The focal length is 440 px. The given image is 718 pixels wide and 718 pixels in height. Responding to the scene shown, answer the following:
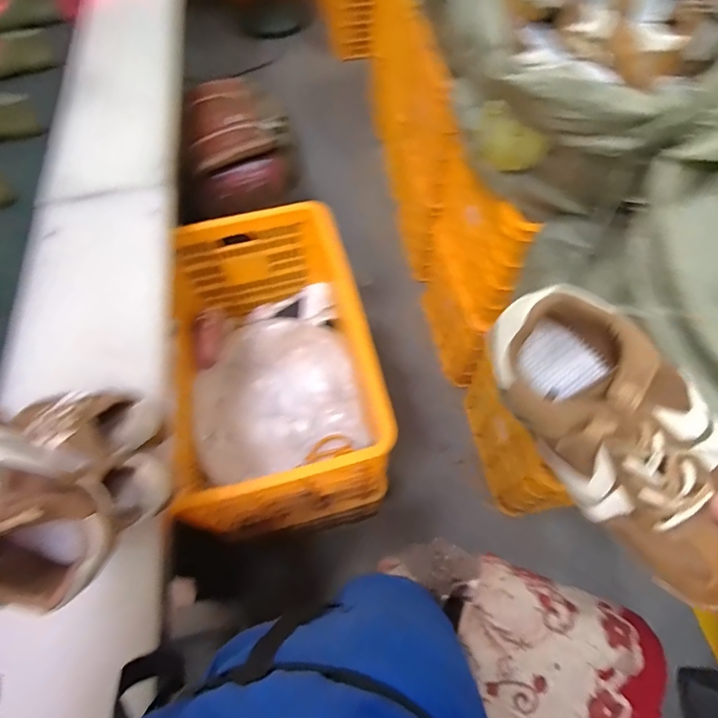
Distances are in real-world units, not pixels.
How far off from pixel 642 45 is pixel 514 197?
0.943ft

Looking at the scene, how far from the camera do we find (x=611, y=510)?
278 mm

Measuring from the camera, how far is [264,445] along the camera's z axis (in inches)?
38.87

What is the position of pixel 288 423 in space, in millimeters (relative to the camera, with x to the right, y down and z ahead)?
(-162, 148, 1002)

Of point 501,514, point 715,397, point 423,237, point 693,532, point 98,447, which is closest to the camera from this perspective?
point 693,532

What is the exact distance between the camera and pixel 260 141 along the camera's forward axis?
118.1cm

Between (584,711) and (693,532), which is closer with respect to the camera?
(693,532)

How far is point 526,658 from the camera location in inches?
24.81

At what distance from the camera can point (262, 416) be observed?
99.3 centimetres

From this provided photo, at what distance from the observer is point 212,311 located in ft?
3.902

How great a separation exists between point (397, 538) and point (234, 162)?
1.189 metres

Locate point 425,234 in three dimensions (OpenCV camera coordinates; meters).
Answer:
(0.254, -0.477, 1.685)

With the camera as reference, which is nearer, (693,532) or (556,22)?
(693,532)

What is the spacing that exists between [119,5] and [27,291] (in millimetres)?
961

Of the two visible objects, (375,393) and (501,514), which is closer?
(375,393)

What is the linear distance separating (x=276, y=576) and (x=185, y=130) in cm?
129.4

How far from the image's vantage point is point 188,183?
3.613 feet

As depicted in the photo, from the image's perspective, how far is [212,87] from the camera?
1.245 meters

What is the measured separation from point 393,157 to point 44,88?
47.77 inches

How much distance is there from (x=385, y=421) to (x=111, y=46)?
3.784 ft

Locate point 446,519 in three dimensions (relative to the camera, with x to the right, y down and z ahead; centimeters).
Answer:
(26.4, 48.5, 132.8)

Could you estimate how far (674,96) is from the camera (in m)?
0.579

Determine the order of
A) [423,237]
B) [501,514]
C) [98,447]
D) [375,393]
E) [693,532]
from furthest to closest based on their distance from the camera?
[423,237], [501,514], [375,393], [98,447], [693,532]
